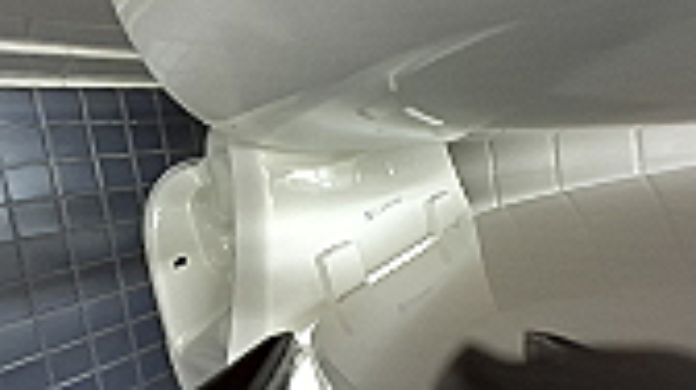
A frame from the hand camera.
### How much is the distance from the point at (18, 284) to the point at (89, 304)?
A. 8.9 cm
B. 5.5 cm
A

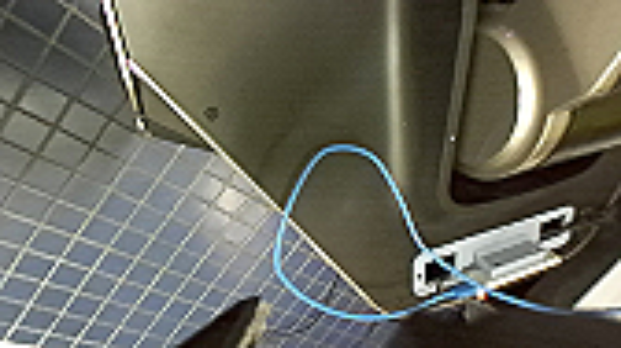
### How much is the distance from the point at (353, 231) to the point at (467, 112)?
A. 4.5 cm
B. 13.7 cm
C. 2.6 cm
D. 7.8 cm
B

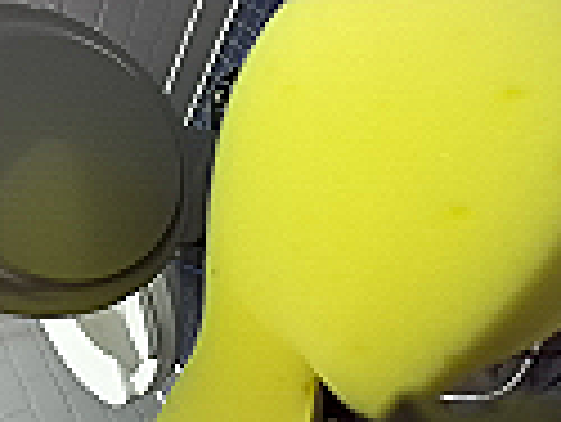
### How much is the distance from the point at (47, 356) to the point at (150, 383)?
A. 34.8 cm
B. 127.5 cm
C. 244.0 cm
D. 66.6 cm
D

